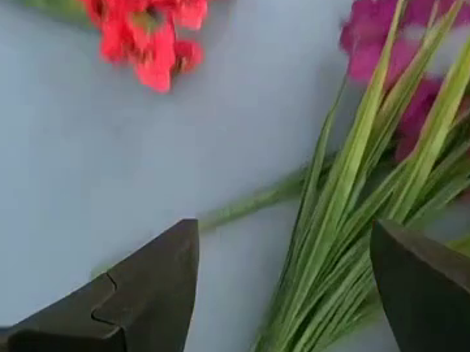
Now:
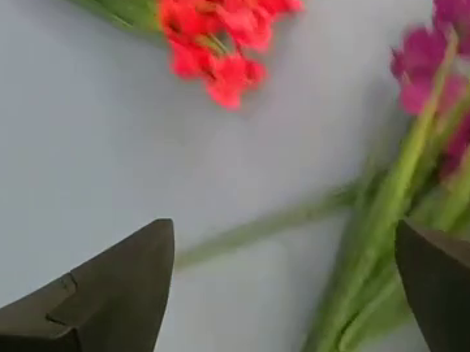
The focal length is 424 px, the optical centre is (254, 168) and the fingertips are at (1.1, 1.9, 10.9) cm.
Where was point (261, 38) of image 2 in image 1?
[195, 12]
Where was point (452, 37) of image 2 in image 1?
out of view
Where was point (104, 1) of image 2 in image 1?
out of view
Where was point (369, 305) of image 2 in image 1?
[323, 308]
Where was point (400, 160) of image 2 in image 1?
[353, 136]
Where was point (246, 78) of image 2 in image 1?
[181, 58]
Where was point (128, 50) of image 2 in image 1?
[51, 35]
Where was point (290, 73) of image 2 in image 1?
[231, 53]
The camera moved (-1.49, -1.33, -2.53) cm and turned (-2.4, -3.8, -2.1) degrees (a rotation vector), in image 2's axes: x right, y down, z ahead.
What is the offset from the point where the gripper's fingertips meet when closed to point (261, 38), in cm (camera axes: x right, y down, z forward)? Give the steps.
Match in image 1: (195, 12)
Lens distortion: small
Without the rotation = (195, 12) rotated by (2.4, 3.8, 2.1) degrees = (229, -9)
Parallax in y = -9 - 38 = -47 px
Pixels from centre = -9 - 168 = -177 px
Depth = (focal length × move down - pixels from centre × move ahead) / parallax = (424 × (-1.33) - (-177) × (-2.53)) / (-47) = (-563.92 - 447.81) / (-47) = -1011.73 / (-47) = 21.5 cm
Right of the camera = (x - centre x) × depth / focal length = (261 - 254) × 21.5 / 424 = 0.4 cm
Down from the camera = (y - centre y) × depth / focal length = (38 - 168) × 21.5 / 424 = -6.6 cm
From the fingertips = (right, down, depth) - fingertips = (0.4, -6.6, 21.5) - (1.1, 1.9, 10.9) = (-0.7, -8.5, 10.6) cm
Would closing now pinch that exact spot? no
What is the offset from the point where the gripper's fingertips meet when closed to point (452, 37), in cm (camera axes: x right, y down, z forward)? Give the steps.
Match in image 1: out of view, so can't triangulate
Depth by eye ≈ 16.3 cm
Right of the camera = (x - centre x) × depth / focal length = (452 - 254) × 16.3 / 424 = 7.6 cm
Down from the camera = (y - centre y) × depth / focal length = (37 - 168) × 16.3 / 424 = -5.0 cm
From the fingertips = (right, down, depth) - fingertips = (7.6, -5.0, 16.3) - (1.1, 1.9, 10.9) = (6.5, -6.9, 5.4) cm
Would closing now pinch that exact spot? no
